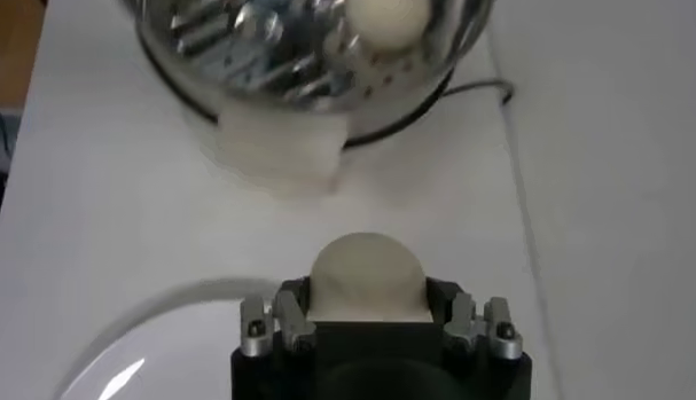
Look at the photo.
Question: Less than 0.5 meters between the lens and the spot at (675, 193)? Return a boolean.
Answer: true

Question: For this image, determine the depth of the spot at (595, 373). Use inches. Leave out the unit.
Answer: 15.2

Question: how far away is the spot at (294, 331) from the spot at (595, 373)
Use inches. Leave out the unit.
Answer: 15.2

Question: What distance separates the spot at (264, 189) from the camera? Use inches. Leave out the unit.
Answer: 17.5

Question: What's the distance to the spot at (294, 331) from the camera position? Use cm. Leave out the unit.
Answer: 14.9

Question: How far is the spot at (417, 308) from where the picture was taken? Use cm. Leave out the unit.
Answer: 22.2

